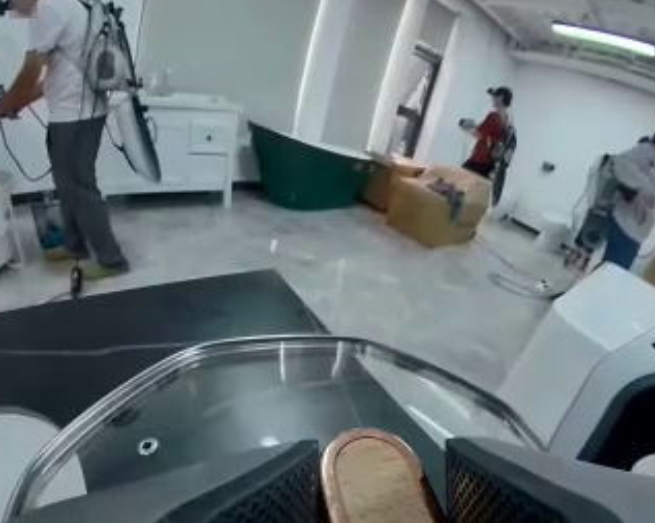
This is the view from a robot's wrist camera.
the surface at column 296, row 172 distance to camera (feet): 8.4
camera range gap the surface at column 521, row 158 over the surface at column 255, row 75 (feet): 4.9
sensor-to-surface at column 203, row 145 distance (feet): 7.2
camera range to the surface at column 422, row 77 (feet): 11.8
viewer distance to the surface at column 482, row 85 (feet): 12.8
